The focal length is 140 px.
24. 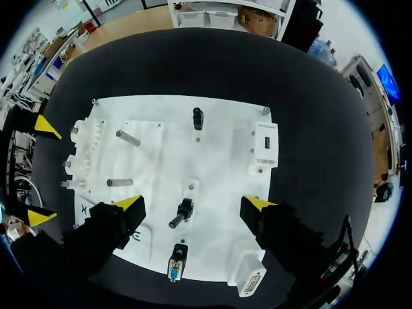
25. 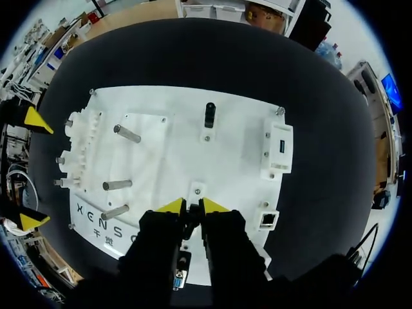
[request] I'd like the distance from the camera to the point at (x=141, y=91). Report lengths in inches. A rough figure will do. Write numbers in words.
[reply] six inches
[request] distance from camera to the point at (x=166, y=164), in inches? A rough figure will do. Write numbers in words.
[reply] five inches
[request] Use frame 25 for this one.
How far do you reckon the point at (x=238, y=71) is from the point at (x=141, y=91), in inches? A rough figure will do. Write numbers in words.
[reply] five inches
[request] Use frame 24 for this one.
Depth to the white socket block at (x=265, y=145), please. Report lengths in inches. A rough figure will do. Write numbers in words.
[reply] five inches
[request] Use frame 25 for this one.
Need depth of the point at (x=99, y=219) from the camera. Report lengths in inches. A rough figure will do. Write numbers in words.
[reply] five inches
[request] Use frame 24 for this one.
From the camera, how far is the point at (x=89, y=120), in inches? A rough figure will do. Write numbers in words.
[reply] six inches
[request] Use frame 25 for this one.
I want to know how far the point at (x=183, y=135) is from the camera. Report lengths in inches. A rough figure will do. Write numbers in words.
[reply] six inches
